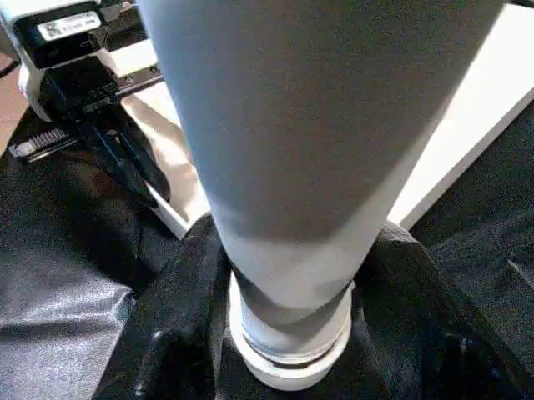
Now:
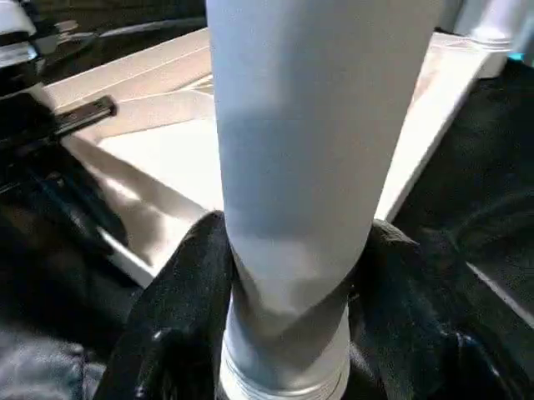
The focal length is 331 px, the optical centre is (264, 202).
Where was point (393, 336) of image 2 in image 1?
on the gripper
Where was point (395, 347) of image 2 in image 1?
on the gripper
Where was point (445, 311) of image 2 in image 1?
on the gripper
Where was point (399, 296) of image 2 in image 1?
on the gripper
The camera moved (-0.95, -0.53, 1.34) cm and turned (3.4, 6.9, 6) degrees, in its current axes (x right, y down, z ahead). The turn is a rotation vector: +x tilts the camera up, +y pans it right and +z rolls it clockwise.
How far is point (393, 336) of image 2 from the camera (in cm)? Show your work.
Match in image 1: it moves with the camera, so can't triangulate
Estimated depth ≈ 7.5 cm
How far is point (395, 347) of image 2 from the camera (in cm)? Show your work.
Match in image 1: it moves with the camera, so can't triangulate
Estimated depth ≈ 7.4 cm
